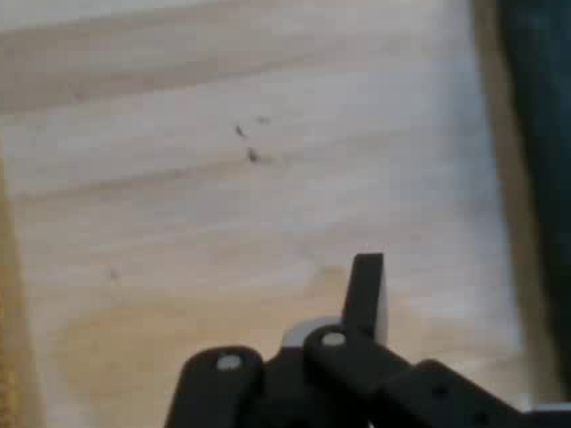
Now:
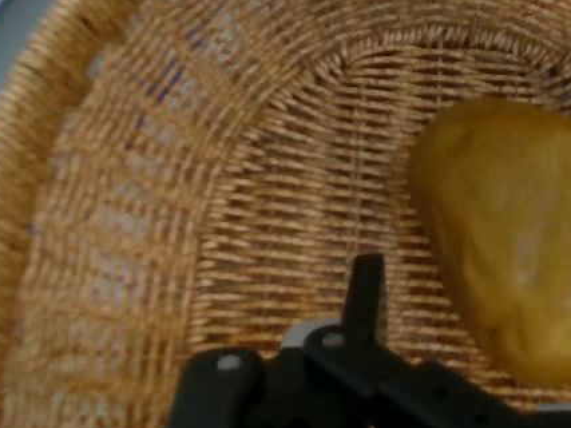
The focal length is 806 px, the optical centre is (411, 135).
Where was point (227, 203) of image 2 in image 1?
out of view
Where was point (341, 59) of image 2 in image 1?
out of view
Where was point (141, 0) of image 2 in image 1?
out of view
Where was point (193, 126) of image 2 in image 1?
out of view
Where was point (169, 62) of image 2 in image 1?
out of view
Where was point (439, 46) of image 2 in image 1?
out of view
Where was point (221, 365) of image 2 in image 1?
on the gripper
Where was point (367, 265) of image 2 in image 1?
on the gripper
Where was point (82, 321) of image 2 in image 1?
out of view
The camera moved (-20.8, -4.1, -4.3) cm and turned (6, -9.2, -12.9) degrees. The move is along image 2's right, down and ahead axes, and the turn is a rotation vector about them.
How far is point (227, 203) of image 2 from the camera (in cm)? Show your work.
Same point in image 1: out of view, so can't triangulate
Estimated depth ≈ 28.5 cm
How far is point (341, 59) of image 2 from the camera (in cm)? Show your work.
Same point in image 1: out of view, so can't triangulate
Estimated depth ≈ 30.3 cm
